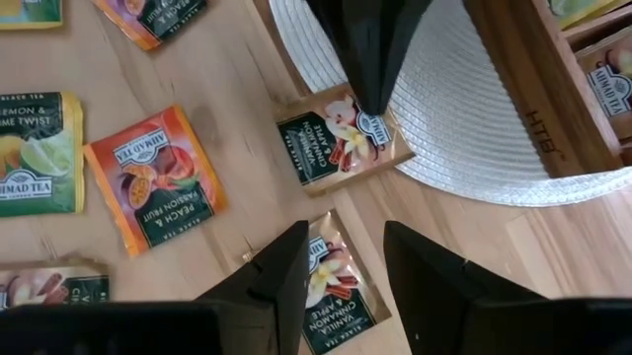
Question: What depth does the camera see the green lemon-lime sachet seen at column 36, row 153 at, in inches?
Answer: 7.5in

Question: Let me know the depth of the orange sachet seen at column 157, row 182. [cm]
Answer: 19.6cm

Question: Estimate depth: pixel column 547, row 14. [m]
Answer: 0.183m

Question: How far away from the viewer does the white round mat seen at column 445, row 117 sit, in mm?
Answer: 221mm

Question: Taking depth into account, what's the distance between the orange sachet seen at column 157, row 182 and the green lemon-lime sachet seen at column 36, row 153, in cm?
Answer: 7.4cm

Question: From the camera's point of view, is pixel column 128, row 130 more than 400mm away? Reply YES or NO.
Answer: NO

